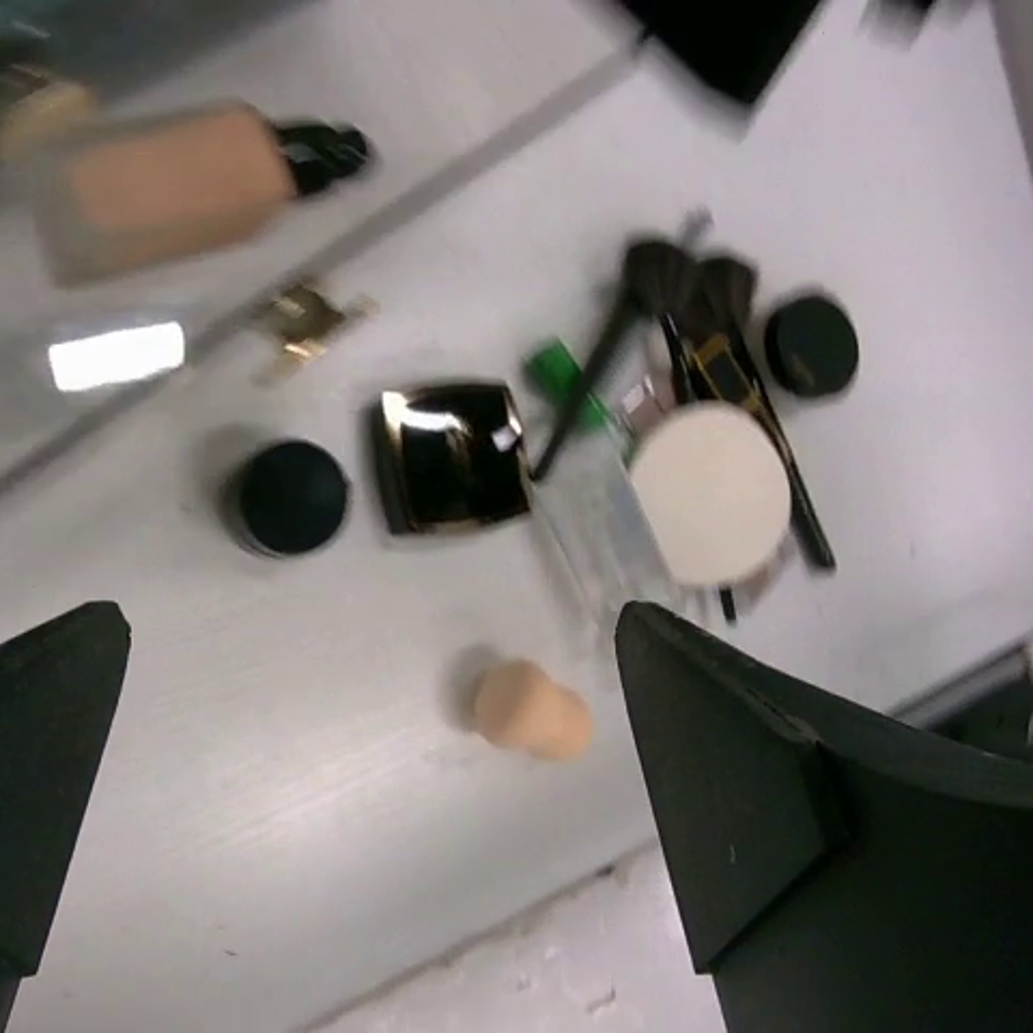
Suppose a hand passes sideways just in front of the lens, blocking the tan foundation bottle @ (132, 194) earlier than the black round compact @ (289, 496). From which side, left or right, did it enter? Return JSON. Answer: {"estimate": "left"}
If I push the black cap @ (321, 151) from its right side, will it move away from the centre or toward the centre of the photo? Return JSON. Answer: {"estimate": "away from the centre"}
Suppose the robot's fingers can barely span the black round compact. Would they span the black cap @ (321, 151)? Return JSON. Answer: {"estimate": "yes"}
Would a computed width ratio of the black cap @ (321, 151) over the black round compact above one be a mistake? Return JSON. Answer: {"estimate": "yes"}
Sliding the camera sideways to centre the black cap @ (321, 151), which way should it move, right or left? Return JSON. Answer: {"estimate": "left"}
If the box drawn around the black round compact is expanded until it covers the tan foundation bottle @ (132, 194) too, which vertical edge of the box stays where it was, the right or left one? Return JSON. Answer: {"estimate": "right"}
